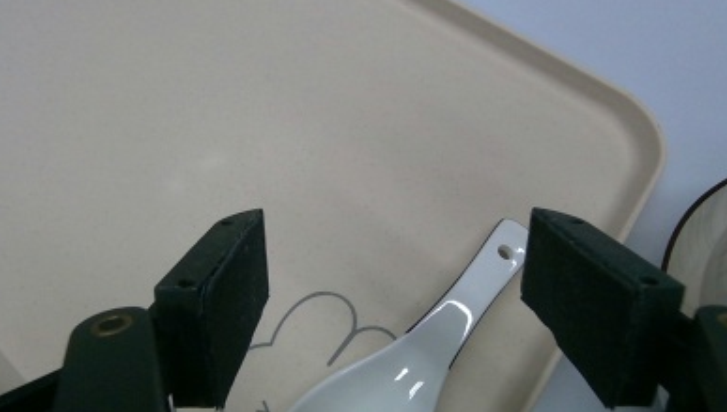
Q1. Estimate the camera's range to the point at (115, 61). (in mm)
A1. 211 millimeters.

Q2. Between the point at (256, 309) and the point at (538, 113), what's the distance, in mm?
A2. 169 millimeters.

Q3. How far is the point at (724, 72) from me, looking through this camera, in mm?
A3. 218 millimeters.

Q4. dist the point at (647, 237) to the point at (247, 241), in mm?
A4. 170 millimeters.

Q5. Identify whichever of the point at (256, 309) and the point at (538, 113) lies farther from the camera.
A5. The point at (538, 113).

